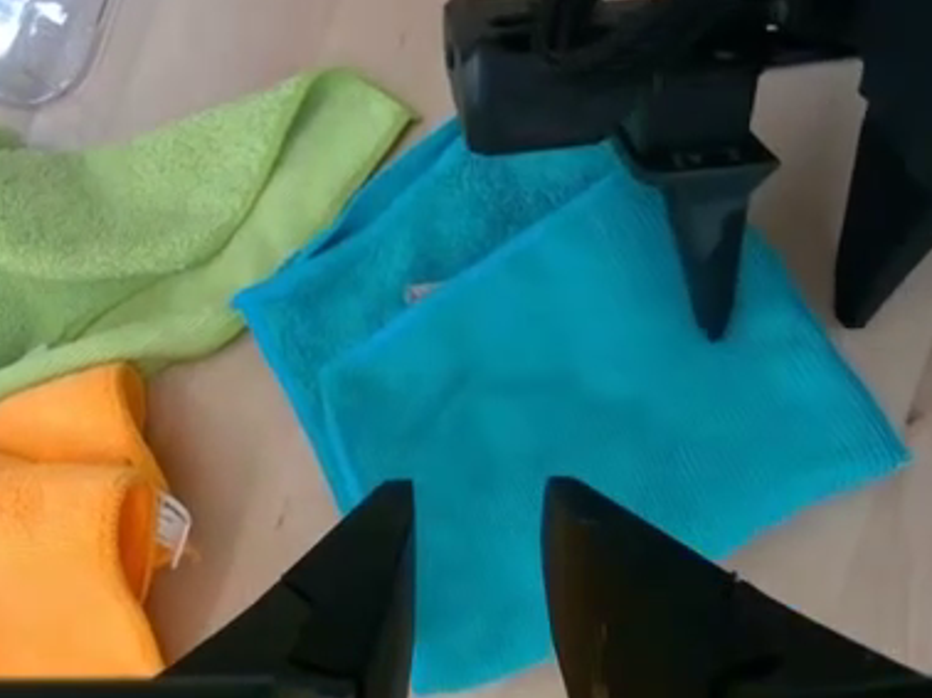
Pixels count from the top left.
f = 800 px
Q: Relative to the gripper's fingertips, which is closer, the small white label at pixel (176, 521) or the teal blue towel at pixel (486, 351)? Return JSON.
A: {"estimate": "teal blue towel"}
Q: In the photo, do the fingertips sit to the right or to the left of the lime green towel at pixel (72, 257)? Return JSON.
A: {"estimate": "right"}
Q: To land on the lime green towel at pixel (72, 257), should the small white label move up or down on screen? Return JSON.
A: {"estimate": "up"}
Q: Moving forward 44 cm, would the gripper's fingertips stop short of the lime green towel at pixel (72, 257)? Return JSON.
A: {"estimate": false}
